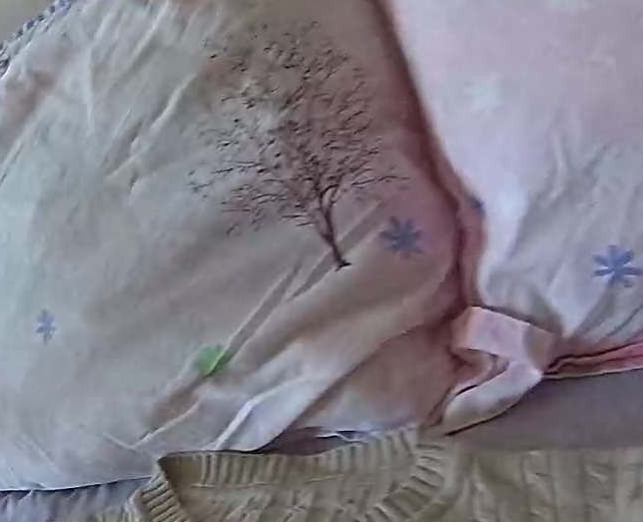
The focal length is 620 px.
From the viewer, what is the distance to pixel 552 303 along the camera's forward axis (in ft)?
1.04

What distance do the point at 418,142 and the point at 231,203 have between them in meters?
0.12

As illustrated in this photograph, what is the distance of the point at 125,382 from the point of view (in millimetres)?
365

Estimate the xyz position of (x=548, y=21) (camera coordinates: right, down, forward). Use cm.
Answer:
(11.5, -11.7, 27.0)

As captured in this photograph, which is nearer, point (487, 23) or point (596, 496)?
point (596, 496)

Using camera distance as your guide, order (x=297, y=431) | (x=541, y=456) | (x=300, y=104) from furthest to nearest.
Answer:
(x=297, y=431) > (x=300, y=104) > (x=541, y=456)

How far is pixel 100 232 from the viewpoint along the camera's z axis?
1.163ft

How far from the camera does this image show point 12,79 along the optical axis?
1.181ft

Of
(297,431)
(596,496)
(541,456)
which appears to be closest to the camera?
(596,496)

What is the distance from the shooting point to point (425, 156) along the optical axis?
363 mm

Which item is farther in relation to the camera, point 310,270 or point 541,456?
point 310,270

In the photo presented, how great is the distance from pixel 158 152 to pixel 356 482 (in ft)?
0.71

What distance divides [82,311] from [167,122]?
5.08 inches

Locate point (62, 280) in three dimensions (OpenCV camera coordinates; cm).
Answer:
(-16.0, 0.9, 36.2)

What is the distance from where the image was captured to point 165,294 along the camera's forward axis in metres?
0.35

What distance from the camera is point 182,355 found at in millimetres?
357

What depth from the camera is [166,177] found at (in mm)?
344

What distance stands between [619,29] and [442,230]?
0.16 meters

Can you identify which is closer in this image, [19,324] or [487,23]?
[487,23]

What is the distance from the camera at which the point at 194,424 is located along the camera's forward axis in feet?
1.22

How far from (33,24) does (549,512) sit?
0.44 m

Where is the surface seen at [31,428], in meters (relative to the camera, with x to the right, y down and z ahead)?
(-0.203, 0.116, 0.389)

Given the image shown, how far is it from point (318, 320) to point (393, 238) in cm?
6.2
